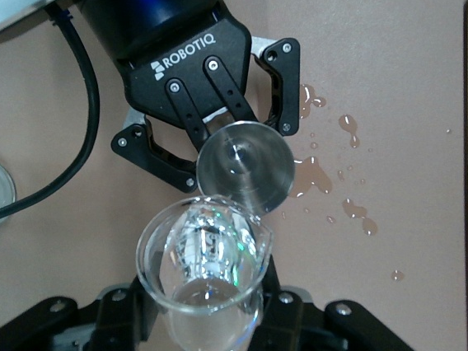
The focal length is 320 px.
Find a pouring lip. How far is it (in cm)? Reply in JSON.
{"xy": [164, 301], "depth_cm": 11.9}
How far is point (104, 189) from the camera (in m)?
0.30
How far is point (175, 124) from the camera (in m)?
0.17
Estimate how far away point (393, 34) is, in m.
0.25
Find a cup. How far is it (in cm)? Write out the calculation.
Location: (203, 251)
Endpoints: (138, 273), (264, 273)
Span in the image = 264 - 138 = 126 px
True span: about 5.1 cm
Distance from the camera = focal length * true span / span in the image = 320 * 5.1 / 126 = 13.0 cm
